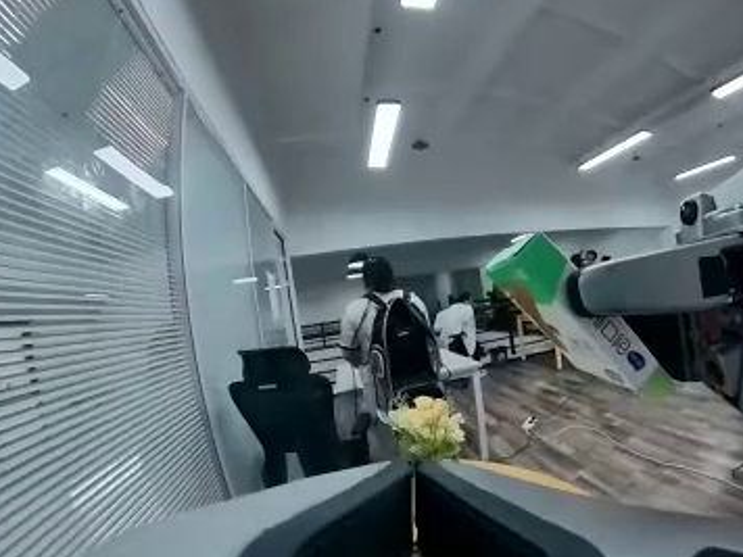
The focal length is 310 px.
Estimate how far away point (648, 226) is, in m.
5.611
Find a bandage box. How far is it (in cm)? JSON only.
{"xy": [560, 313], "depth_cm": 15.5}
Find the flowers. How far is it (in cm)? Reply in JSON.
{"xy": [428, 430], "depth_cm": 51.8}
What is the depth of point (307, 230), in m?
4.428
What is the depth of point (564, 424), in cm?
248.3
